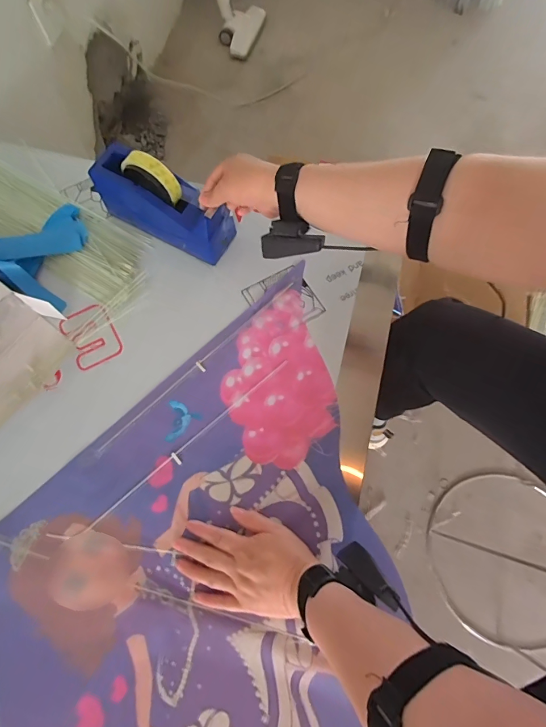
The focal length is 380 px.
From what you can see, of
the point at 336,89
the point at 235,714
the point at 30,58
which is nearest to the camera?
the point at 235,714

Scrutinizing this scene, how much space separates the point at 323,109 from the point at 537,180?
1203 mm

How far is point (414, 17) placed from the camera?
1311 millimetres

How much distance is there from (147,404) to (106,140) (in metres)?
0.97

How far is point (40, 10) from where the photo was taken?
0.73m

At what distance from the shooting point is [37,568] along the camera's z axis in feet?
1.49

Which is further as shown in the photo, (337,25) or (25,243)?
(337,25)

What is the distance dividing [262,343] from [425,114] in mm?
1214

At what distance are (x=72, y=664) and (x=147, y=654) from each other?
0.267ft

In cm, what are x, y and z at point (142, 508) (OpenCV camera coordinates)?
(-16.5, 18.1, 48.1)

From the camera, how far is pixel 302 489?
49.3 centimetres

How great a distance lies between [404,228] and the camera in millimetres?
351

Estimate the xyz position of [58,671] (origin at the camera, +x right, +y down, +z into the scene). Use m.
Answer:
(-0.237, 0.338, 0.426)

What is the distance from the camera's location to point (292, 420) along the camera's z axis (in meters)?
0.52

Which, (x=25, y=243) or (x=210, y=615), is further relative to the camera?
(x=25, y=243)

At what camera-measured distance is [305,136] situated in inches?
48.31

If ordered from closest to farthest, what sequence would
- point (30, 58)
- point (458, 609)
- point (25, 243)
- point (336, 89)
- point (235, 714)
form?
point (235, 714) < point (25, 243) < point (458, 609) < point (30, 58) < point (336, 89)

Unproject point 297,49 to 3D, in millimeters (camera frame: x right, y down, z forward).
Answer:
(81, -1052, 1226)

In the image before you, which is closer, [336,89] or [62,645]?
[62,645]

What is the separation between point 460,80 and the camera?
1.26 meters

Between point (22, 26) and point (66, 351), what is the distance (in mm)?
1102

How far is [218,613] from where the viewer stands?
44.7cm

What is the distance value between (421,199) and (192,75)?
1348 mm
